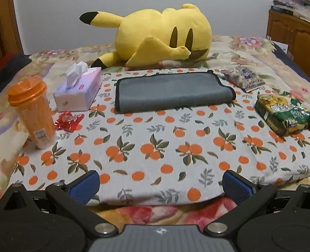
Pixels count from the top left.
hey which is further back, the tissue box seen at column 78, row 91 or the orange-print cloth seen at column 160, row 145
The tissue box.

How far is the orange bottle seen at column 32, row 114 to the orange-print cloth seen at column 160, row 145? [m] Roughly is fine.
~0.24m.

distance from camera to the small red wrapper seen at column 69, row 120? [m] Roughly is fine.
~0.40m.

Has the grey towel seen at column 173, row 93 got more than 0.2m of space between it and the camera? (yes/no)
Yes.

